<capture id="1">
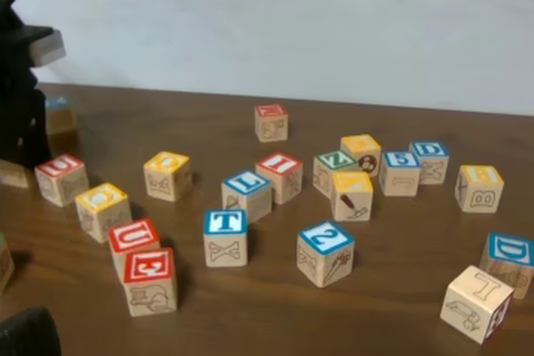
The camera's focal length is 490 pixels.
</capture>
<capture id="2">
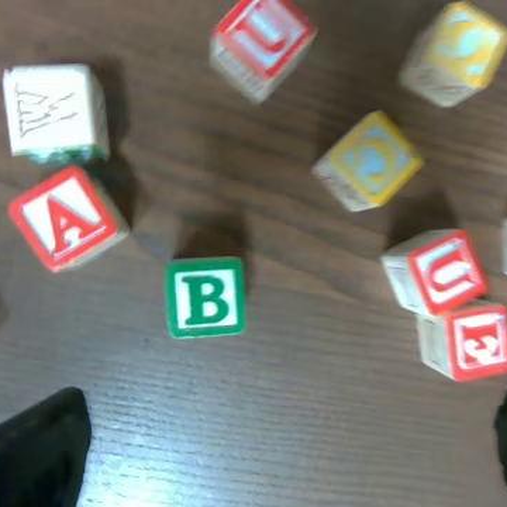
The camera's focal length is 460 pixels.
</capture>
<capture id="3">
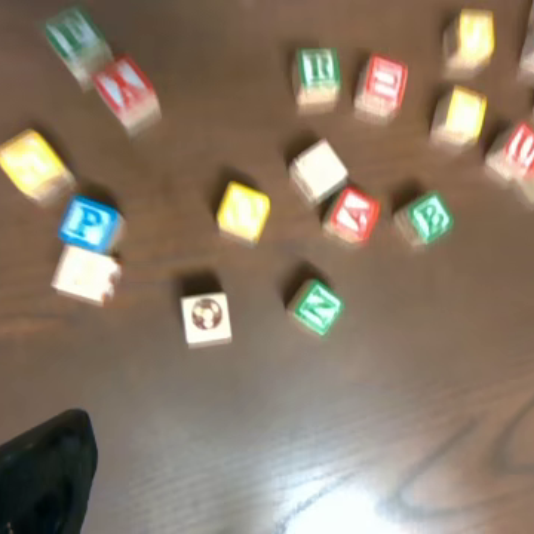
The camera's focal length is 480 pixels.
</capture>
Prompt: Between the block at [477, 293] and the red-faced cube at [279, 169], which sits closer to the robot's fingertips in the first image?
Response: the block

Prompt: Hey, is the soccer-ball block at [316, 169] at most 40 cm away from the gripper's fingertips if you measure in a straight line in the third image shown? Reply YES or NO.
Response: YES

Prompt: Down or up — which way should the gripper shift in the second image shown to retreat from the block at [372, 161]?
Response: down

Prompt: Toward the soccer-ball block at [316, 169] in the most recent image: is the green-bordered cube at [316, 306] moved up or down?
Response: up

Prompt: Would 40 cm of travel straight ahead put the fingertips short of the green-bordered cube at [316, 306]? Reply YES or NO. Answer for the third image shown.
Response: NO

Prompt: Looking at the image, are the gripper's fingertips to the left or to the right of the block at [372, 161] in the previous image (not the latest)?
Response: left

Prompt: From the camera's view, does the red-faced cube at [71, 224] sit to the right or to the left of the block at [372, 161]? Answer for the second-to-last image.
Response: left

